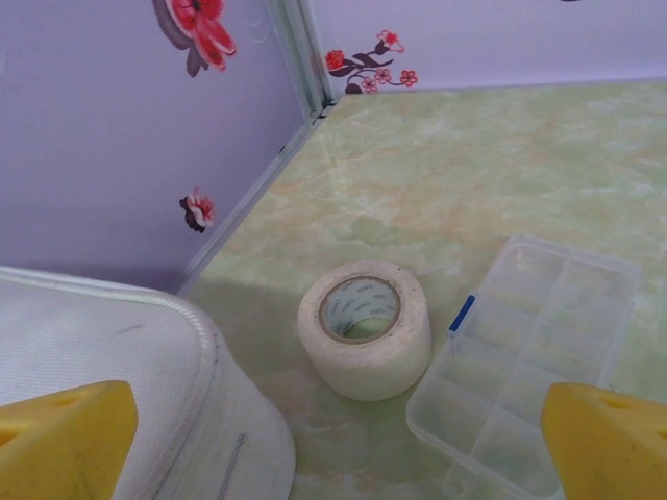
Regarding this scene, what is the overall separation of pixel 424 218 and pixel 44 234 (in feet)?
0.88

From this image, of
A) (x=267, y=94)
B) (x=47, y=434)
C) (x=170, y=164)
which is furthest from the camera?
(x=267, y=94)

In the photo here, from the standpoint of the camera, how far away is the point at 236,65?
416mm

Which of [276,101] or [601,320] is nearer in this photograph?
[601,320]

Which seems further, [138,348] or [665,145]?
[665,145]

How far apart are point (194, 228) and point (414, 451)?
296 mm

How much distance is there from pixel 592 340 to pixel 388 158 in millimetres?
219

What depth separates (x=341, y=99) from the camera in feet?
1.54

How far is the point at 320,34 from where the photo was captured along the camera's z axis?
47.8 cm

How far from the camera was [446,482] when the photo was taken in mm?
174

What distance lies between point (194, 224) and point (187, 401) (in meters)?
0.30

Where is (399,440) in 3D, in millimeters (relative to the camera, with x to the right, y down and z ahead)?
(31, 89, 191)

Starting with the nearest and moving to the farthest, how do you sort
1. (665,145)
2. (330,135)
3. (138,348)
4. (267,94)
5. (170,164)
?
(138,348)
(665,145)
(170,164)
(330,135)
(267,94)

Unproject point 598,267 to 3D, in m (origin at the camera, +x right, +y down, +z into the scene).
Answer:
(0.149, 0.010, 0.228)

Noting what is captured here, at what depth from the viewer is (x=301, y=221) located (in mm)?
328

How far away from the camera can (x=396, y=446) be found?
0.621 ft

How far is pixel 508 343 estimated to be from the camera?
0.663 feet

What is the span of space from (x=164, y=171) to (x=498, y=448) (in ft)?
1.07

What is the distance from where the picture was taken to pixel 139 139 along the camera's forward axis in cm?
33.5

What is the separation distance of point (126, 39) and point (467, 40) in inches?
12.53

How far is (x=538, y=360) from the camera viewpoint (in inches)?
7.59

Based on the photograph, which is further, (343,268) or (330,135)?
(330,135)

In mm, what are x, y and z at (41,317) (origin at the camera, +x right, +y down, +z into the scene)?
(-128, 30, 177)
